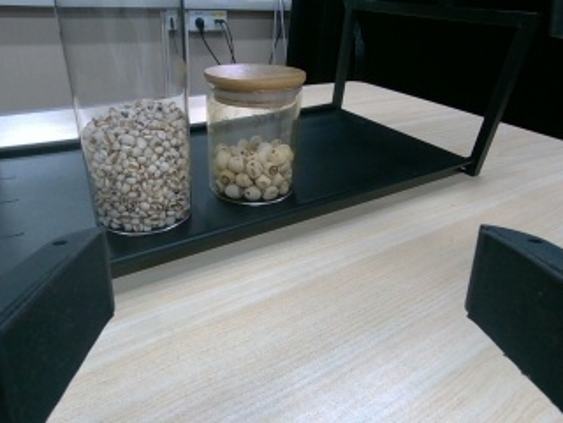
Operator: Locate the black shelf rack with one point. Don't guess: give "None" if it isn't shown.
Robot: (377, 150)
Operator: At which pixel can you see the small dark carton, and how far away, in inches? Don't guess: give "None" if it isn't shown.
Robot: None
